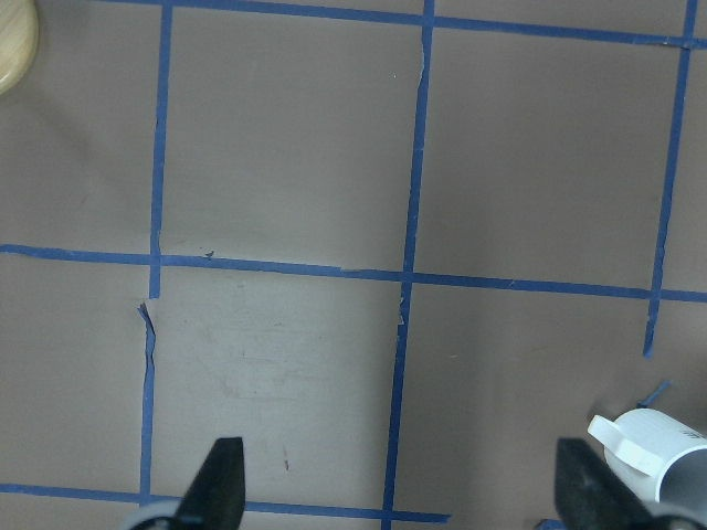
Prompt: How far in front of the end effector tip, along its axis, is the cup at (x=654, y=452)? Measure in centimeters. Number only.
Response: 25.4

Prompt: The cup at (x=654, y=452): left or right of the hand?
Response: right

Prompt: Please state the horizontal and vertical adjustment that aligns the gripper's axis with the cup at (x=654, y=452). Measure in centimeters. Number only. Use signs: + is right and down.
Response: (23.7, 12.5)

